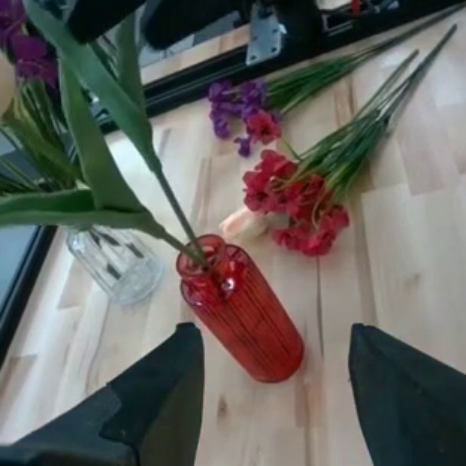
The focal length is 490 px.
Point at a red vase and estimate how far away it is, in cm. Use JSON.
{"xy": [241, 309], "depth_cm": 31.4}
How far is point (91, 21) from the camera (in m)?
0.184
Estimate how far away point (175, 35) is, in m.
0.164
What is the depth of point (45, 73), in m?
0.273
